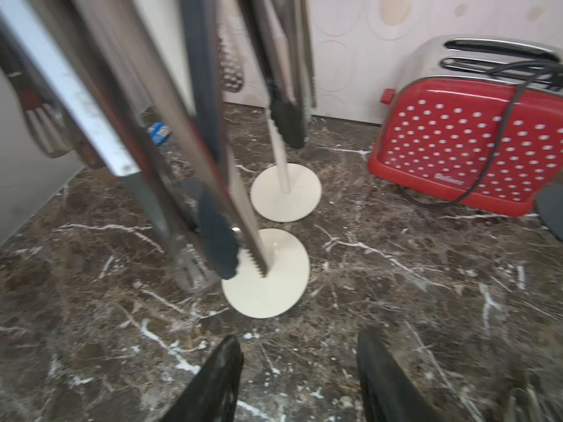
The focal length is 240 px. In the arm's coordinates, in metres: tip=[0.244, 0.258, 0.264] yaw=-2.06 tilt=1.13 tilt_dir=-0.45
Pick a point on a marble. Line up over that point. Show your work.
Marble: at (88, 339)
Going straight down, the gripper lands at: (315, 386)
Offset right in the image ≈ -0.322 m
Offset up in the image ≈ 0.048 m
Image right, in the arm's axes = (cos(yaw), sin(yaw)) = (cos(-2.06), sin(-2.06)) = (-0.470, -0.883)
Image up, in the arm's axes = (-sin(yaw), cos(yaw)) = (0.883, -0.470)
Move = offset right · image right + offset up · image up = -0.322 · (-0.470, -0.883) + 0.048 · (0.883, -0.470) = (0.194, 0.262) m
Target = tip + move = (0.244, 0.258) + (0.194, 0.262) = (0.438, 0.520) m
Distance to move = √(0.194² + 0.262²) = 0.326 m
Lined up before moving (within 0.02 m)? 0.326 ≥ 0.02, so no
